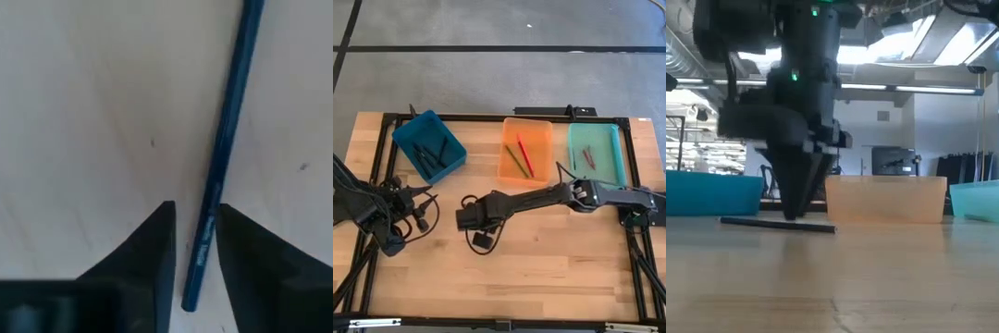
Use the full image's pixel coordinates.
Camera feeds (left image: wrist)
pre-approach end effector alignment for the dark blue pencil at [222, 147] ... right: 10 mm, up: 22 mm
remaining fingertip advance to the dark blue pencil at [222, 147] ... 16 mm
